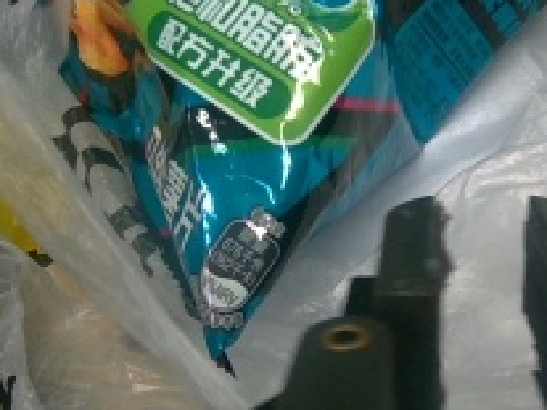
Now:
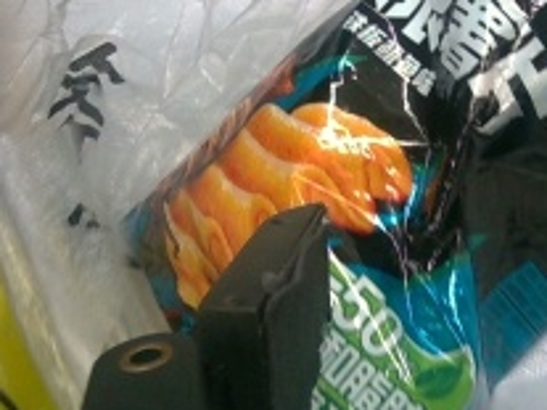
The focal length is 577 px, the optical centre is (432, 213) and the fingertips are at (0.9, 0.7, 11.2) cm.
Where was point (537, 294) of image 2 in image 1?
[457, 28]
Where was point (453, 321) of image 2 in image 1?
out of view
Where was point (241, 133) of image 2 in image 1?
out of view
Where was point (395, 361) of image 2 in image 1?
[284, 0]
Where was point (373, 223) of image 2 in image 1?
out of view
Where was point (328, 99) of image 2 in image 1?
out of view
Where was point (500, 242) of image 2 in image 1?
out of view
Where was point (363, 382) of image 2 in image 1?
[252, 23]
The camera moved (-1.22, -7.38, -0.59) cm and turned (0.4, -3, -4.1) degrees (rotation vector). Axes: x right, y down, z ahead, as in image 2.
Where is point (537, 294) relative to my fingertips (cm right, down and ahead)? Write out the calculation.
Same point in image 1: (457, 28)
Lens distortion: small
Without the rotation = (457, 28) rotated by (-0.4, 3, 4.1) degrees = (500, 35)
Disparity in y = 35 − 294 = -259 px
Pixels from centre = 35 − 213 = -178 px
Depth = (focal length × move down − pixels from centre × move ahead) ÷ disparity = (577 × (-7.38) − (-178) × (-0.59)) ÷ (-259) = (-4258.26 − 105.02) ÷ (-259) = -4363.28 ÷ (-259) = 16.8 cm
Right of the camera = (x − centre x) × depth ÷ focal length = (537 − 432) × 16.8 ÷ 577 = 3.1 cm
Down from the camera = (y − centre y) × depth ÷ focal length = (294 − 213) × 16.8 ÷ 577 = 2.4 cm
Offset = (right, down, depth) − fingertips = (3.1, 2.4, 16.8) − (0.9, 0.7, 11.2) = (2.2, 1.7, 5.6) cm
Would the fingertips close on that exact spot? no
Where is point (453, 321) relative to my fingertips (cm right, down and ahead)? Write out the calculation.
Same point in image 1: out of view, so can't triangulate
Estimated depth ≈ 12.5 cm
Right of the camera = (x − centre x) × depth ÷ focal length = (453 − 432) × 12.5 ÷ 577 = 0.5 cm
Down from the camera = (y − centre y) × depth ÷ focal length = (321 − 213) × 12.5 ÷ 577 = 2.3 cm
Offset = (right, down, depth) − fingertips = (0.5, 2.3, 12.5) − (0.9, 0.7, 11.2) = (-0.4, 1.6, 1.3) cm
Would the fingertips close on that exact spot? no
